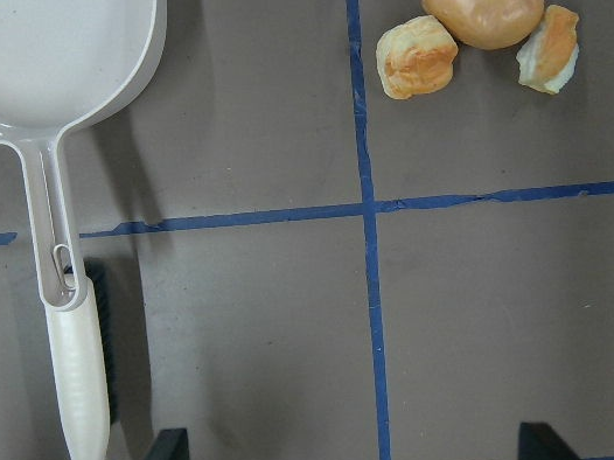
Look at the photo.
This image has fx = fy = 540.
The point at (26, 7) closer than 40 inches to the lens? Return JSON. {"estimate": true}
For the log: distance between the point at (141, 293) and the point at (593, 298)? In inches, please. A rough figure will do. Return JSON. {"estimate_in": 15}
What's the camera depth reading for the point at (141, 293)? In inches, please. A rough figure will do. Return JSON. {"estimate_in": 18}
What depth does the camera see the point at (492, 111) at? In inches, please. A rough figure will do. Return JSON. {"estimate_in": 17}
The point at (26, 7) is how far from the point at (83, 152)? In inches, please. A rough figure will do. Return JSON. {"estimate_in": 5}
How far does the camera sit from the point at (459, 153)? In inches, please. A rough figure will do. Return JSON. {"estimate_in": 18}
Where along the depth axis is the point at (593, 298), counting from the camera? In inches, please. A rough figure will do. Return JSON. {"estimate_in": 18}
